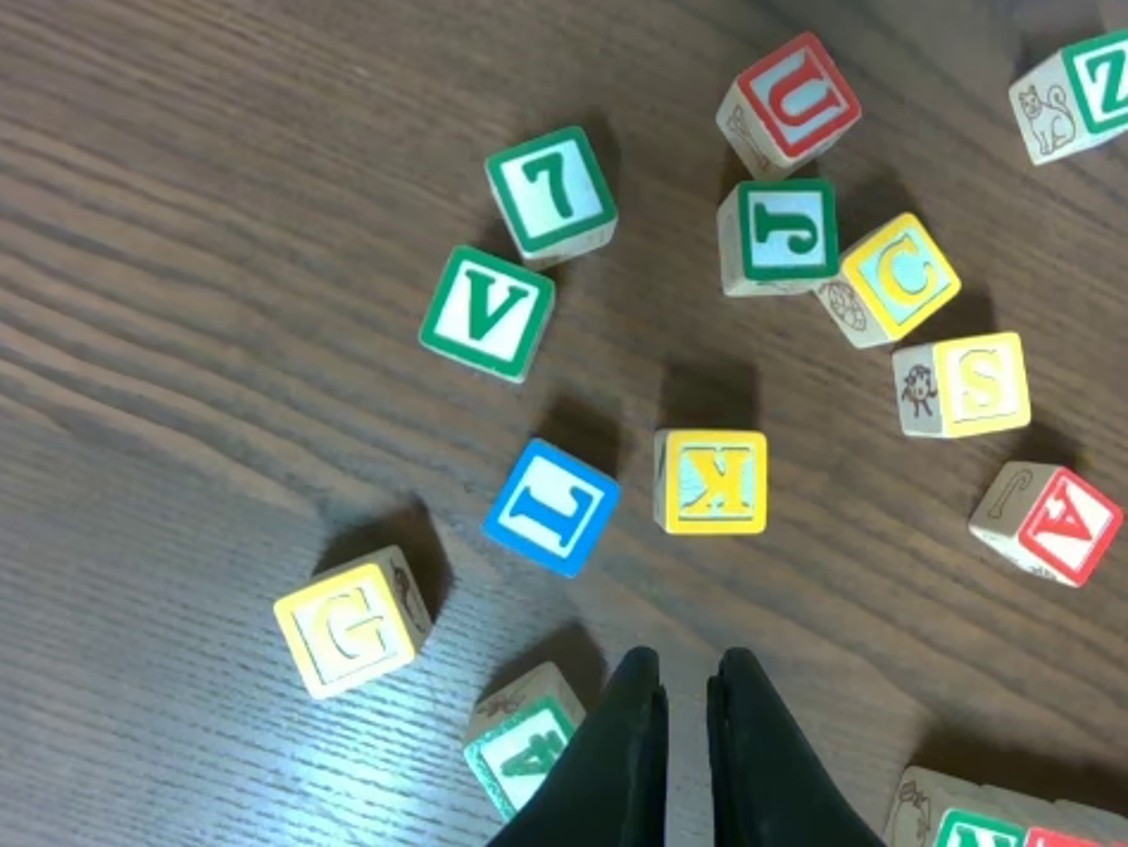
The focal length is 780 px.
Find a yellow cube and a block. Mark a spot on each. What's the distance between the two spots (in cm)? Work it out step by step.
Yellow cube: at (710, 462), depth ≈ 22.6 cm
Block: at (788, 110), depth ≈ 23.0 cm
Offset across the image ≈ 10.8 cm
Depth offset = 23.0 − 22.6 = 0.4 cm
Distance = √(offset across the image² + depth offset²) = √(10.8² + 0.4²) = 10.8 cm
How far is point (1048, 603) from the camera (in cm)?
27.7
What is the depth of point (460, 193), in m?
0.245
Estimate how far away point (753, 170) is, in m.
0.256
